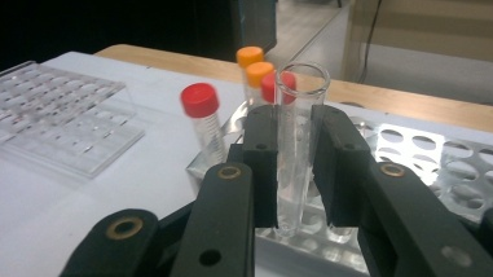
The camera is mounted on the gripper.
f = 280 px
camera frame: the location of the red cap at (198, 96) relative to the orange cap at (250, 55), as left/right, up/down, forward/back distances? 2.5 centimetres to the left, 3.9 centimetres down, 5.8 centimetres back.
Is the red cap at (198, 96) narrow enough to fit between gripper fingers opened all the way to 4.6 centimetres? Yes.
